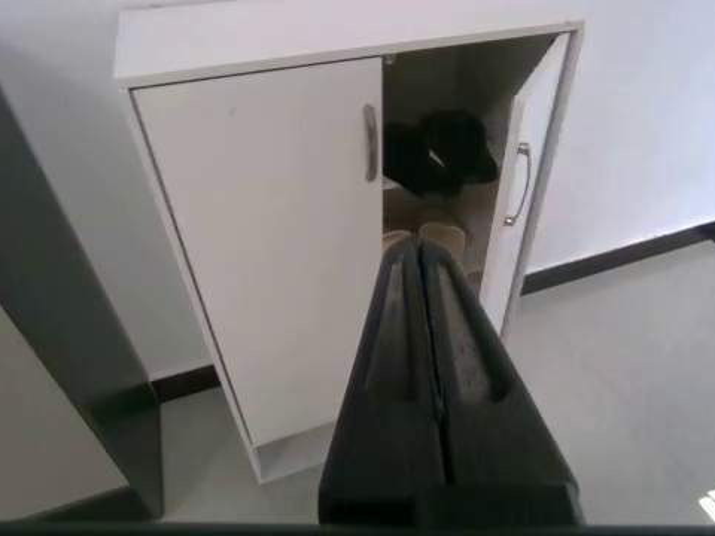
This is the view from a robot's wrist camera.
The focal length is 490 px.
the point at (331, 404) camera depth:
73.6 centimeters.
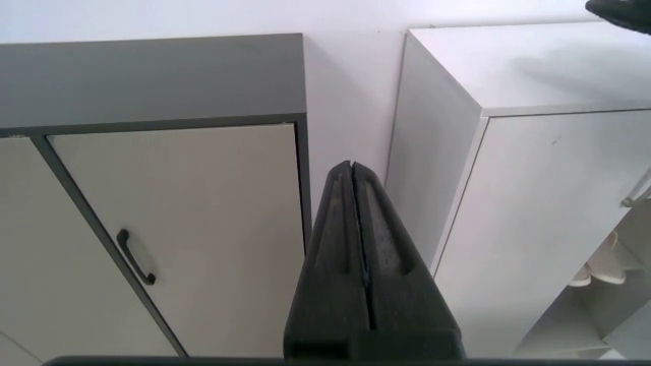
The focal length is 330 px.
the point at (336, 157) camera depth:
62.8 centimeters.
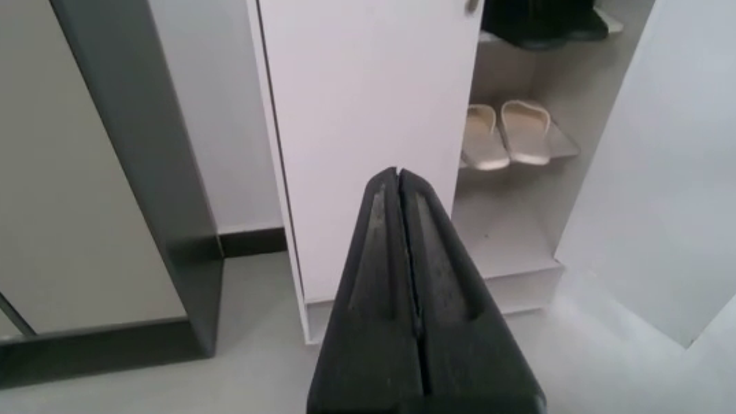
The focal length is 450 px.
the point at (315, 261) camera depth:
62.7 centimeters.
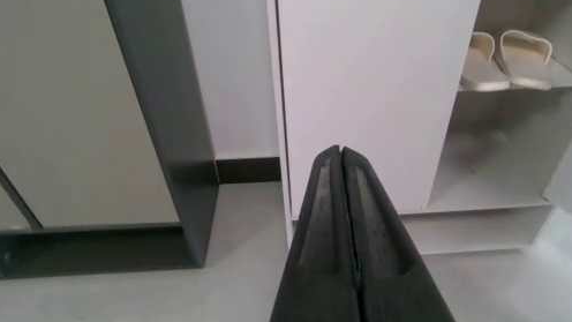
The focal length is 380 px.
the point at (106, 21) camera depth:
41.0 centimeters.
